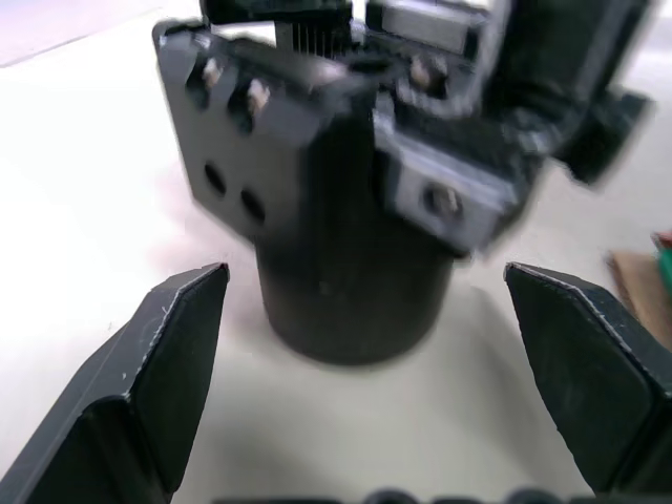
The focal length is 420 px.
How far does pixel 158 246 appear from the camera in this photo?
123 millimetres

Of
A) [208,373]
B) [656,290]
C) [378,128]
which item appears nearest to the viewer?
[378,128]

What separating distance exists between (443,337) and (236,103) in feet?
0.240

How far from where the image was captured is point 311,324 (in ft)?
0.297

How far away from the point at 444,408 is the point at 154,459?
58 mm

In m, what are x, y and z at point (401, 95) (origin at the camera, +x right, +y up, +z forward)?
(0.010, 0.023, 0.063)

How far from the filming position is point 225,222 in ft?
0.268

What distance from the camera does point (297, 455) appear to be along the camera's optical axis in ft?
0.268

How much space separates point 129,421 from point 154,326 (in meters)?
0.015

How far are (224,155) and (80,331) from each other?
66 millimetres

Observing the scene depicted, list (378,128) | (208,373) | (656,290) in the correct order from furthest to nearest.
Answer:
(656,290), (208,373), (378,128)

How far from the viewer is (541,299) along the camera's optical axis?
0.084 metres

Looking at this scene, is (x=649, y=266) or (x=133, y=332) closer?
(x=133, y=332)

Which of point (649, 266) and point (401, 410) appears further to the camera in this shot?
point (649, 266)

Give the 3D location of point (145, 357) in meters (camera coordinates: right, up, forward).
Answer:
(-0.028, -0.016, 0.061)

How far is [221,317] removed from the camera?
9.8cm

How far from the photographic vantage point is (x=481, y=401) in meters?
0.091

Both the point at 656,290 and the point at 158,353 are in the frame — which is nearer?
the point at 158,353

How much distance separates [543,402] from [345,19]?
0.092 m

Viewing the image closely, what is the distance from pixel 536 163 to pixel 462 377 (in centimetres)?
5.7

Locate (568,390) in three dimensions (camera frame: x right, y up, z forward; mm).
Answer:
(42, -25, 73)

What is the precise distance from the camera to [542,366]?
0.269ft

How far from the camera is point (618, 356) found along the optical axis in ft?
0.203
